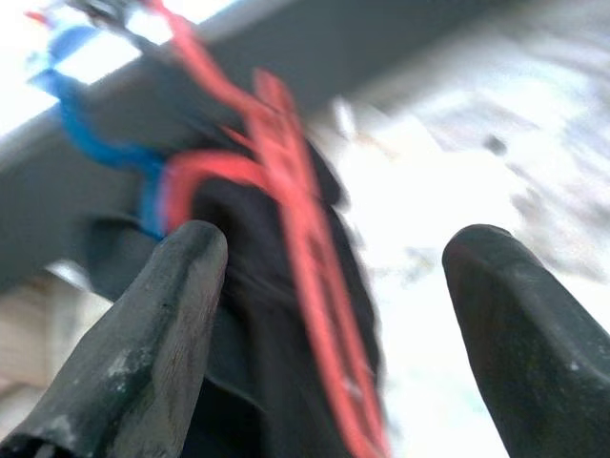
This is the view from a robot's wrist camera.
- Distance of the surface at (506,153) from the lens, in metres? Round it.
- 1.07 metres
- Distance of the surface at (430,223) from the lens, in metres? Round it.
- 1.00 metres
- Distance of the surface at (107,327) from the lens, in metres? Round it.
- 0.06 metres
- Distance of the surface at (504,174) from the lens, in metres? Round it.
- 1.03 metres
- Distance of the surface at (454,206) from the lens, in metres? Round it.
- 1.01 metres
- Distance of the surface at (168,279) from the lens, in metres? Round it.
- 0.07 metres
